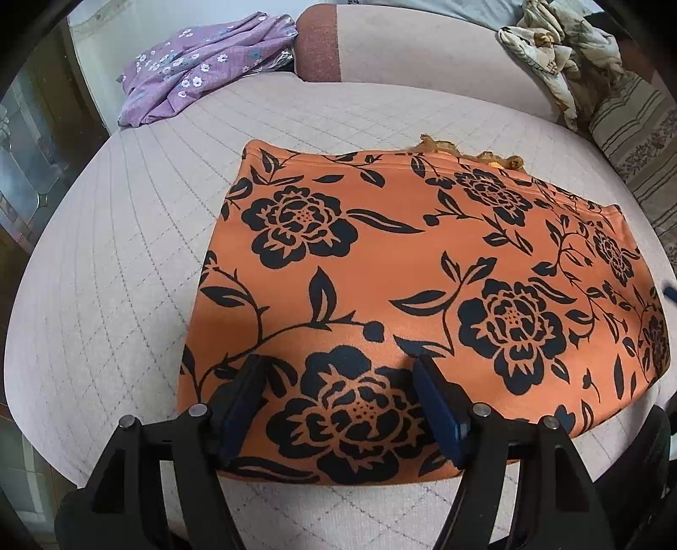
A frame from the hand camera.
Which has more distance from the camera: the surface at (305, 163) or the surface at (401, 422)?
surface at (305, 163)
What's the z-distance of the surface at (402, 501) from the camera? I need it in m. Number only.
0.101
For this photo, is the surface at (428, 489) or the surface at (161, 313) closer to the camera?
surface at (428, 489)
